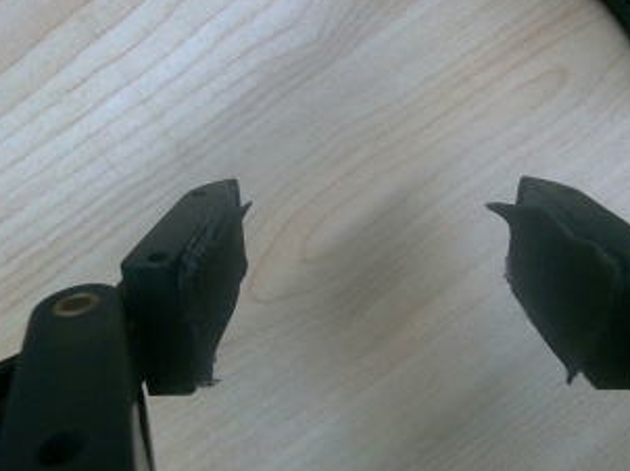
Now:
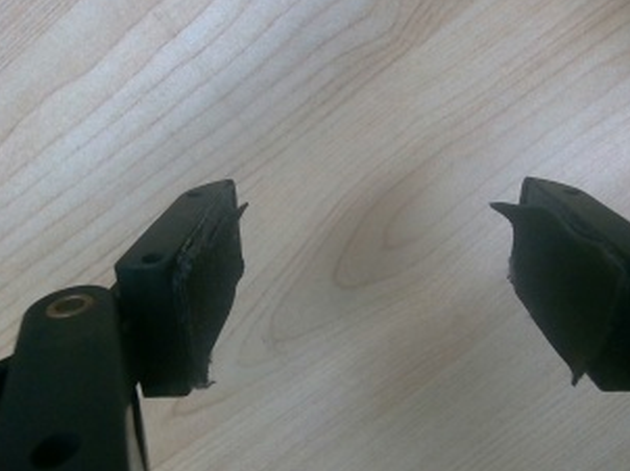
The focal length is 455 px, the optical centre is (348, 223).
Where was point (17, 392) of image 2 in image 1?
on the gripper
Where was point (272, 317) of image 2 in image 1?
hidden
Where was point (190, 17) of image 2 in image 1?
[116, 20]
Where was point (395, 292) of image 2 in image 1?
[312, 309]
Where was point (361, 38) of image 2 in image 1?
[286, 47]
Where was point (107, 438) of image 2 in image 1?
on the gripper
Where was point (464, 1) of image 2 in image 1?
[390, 14]
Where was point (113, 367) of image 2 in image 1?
on the gripper
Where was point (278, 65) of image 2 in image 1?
[201, 71]
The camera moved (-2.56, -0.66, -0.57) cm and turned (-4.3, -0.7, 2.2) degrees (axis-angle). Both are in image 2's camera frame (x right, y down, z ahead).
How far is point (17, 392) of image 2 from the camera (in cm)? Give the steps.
In image 1: it moves with the camera, so can't triangulate
Depth ≈ 5.6 cm
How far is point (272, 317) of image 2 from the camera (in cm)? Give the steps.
In image 1: hidden, so can't triangulate
Depth ≈ 16.0 cm
